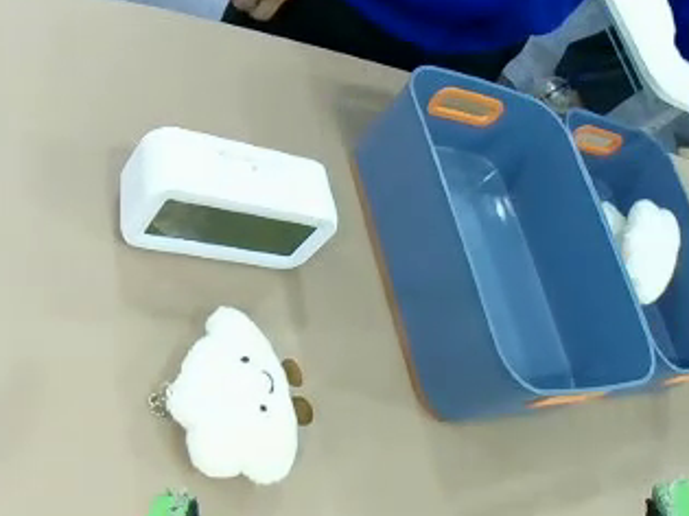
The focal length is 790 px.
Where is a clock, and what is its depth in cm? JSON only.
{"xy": [226, 200], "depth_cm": 46.5}
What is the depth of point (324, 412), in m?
0.531
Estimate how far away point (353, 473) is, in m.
0.524
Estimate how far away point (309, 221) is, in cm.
51.0
